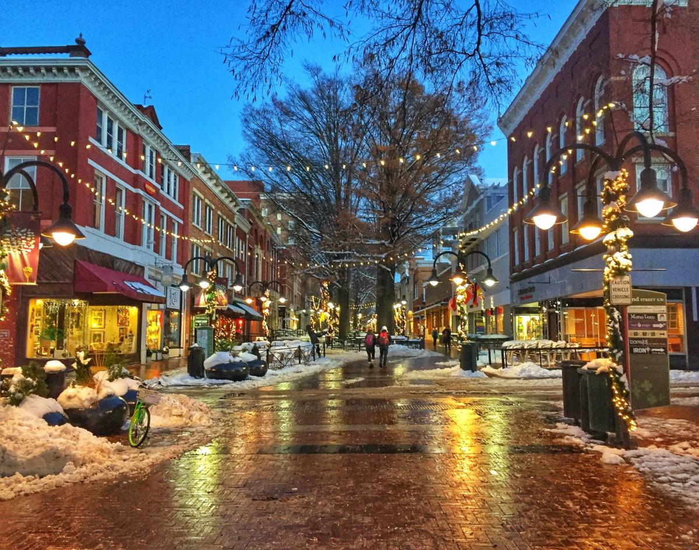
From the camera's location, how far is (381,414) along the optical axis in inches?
432

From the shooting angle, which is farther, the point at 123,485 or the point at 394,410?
the point at 394,410

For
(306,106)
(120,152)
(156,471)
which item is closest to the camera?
(156,471)

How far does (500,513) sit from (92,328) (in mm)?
22517

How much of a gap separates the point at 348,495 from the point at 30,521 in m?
2.94

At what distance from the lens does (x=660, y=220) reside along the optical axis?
2144 centimetres

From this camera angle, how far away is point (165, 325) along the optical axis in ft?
96.0

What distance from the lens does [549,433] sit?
8.83 m

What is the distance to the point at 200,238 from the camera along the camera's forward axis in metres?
36.0

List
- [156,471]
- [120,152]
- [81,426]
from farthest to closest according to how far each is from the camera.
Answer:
1. [120,152]
2. [81,426]
3. [156,471]

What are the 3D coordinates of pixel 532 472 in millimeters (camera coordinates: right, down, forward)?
(2125, 2301, 6578)

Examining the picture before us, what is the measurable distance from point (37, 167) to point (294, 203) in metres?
15.5

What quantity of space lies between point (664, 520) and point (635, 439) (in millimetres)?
3503

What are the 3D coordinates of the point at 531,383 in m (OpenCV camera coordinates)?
(5.39, 3.20, 16.75)

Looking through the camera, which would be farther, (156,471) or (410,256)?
(410,256)

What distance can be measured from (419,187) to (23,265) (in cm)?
1961

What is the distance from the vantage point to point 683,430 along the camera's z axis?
8.88 metres

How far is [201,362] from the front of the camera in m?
17.6

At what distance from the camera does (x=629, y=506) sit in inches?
212

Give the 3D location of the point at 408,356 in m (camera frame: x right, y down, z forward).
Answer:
(3.15, 4.37, 30.38)

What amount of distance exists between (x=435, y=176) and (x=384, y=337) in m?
10.6

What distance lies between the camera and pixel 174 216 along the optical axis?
1231 inches

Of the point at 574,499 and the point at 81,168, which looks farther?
the point at 81,168
